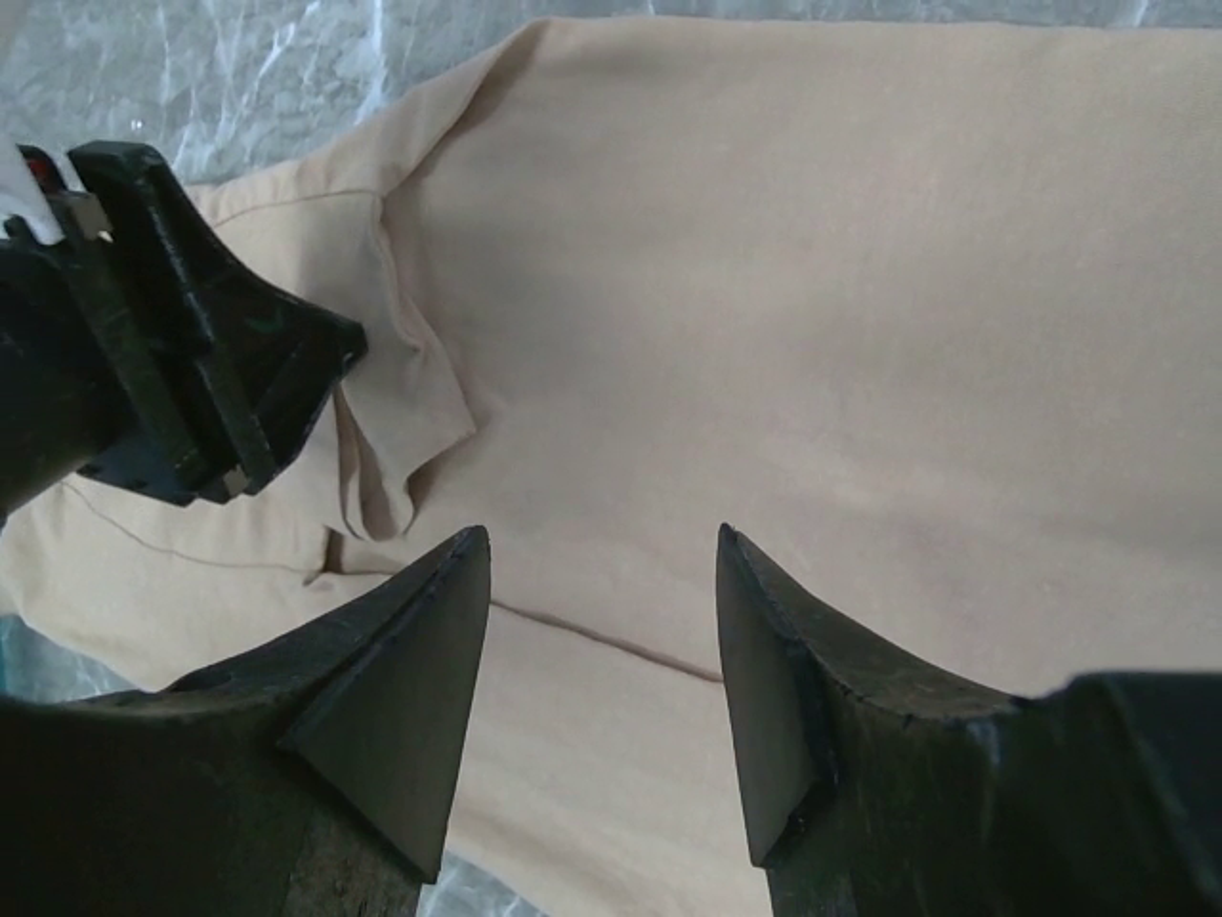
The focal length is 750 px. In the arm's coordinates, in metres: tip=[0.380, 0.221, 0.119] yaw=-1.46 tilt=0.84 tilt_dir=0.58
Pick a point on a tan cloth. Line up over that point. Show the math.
Tan cloth: at (860, 295)
Spot straight below the gripper: (758, 469)
Gap right in the picture ≈ 0.029 m
Gap up in the picture ≈ 0.054 m
Picture right, in the arm's axes = (cos(yaw), sin(yaw)) = (cos(-1.46), sin(-1.46)) = (0.111, -0.994)
Picture up, in the arm's axes = (-sin(yaw), cos(yaw)) = (0.994, 0.111)
Move = gap right · picture right + gap up · picture up = 0.029 · (0.111, -0.994) + 0.054 · (0.994, 0.111) = (0.057, -0.023) m
Target = tip + move = (0.380, 0.221) + (0.057, -0.023) = (0.437, 0.198) m
Distance to move = √(0.057² + (-0.023)²) = 0.061 m
Lined up before the move (within 0.02 m)? 0.061 ≥ 0.02, so no
